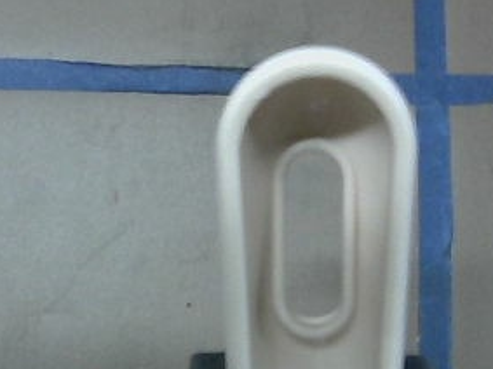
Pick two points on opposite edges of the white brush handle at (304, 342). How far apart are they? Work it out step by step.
Actual size ≈ 3.2 cm
Endpoints: (225, 342), (403, 342)
Size in pixels = 403 - 225 = 178 px
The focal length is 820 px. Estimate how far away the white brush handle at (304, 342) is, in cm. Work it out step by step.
Depth = focal length · actual size / size in pixels = 820 · 3.2 / 178 = 14.7 cm
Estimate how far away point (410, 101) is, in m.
0.254
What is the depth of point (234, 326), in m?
0.143
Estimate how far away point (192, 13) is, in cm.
25.8
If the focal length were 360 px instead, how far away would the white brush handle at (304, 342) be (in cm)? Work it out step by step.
Depth = focal length · actual size / size in pixels = 360 · 3.2 / 178 = 6.5 cm
